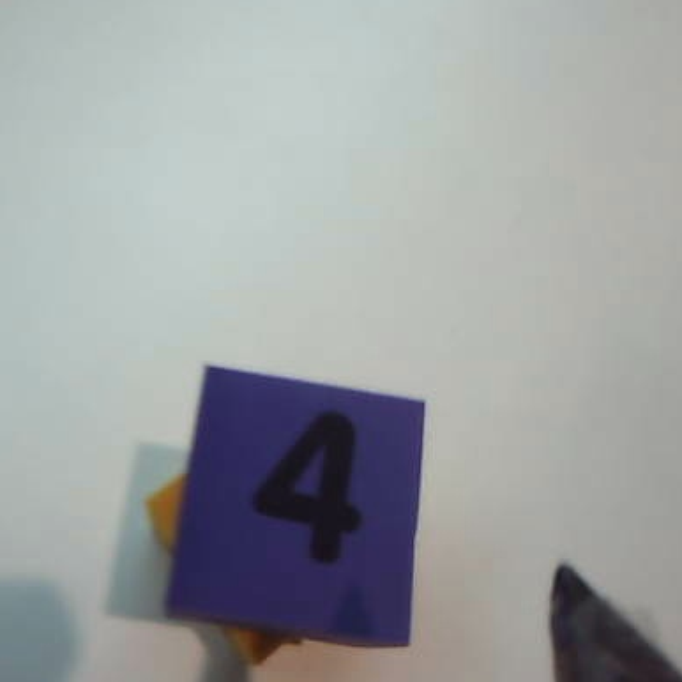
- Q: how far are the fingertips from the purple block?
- About 7.5cm
